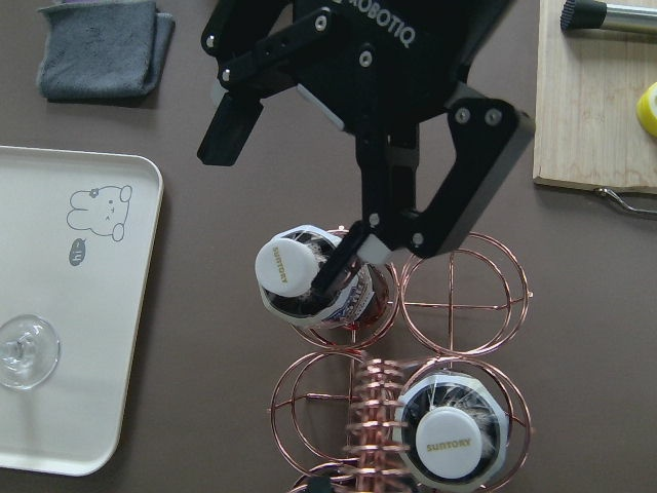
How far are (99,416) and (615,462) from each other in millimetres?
469

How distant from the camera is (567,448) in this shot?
1.396 ft

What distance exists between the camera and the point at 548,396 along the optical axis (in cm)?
43.6

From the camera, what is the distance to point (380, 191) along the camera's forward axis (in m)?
0.187

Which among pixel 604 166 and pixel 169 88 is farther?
pixel 169 88

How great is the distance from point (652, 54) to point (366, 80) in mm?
474

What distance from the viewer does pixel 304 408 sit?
441 mm

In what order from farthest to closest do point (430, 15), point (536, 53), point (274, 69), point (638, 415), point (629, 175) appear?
point (536, 53)
point (629, 175)
point (638, 415)
point (274, 69)
point (430, 15)

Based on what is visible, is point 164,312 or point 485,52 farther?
point 485,52

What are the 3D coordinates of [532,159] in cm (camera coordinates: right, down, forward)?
(20.8, -9.1, 48.8)

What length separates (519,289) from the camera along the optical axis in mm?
458

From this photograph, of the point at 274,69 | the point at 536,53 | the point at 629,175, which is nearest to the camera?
the point at 274,69

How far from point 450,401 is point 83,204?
0.408 metres

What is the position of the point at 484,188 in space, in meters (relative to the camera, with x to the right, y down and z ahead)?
(0.054, -0.021, 0.167)

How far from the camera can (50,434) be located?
1.443 feet

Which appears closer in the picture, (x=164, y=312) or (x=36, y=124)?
(x=164, y=312)

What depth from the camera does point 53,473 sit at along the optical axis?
1.416 ft

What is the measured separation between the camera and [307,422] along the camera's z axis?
0.438m

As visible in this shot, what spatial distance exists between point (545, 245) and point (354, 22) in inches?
14.21

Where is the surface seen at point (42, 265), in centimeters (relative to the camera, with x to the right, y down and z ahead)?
(-28.7, 1.6, 47.7)

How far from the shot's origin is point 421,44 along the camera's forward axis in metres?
0.170

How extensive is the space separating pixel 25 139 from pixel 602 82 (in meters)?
0.611

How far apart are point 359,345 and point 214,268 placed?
6.40 inches
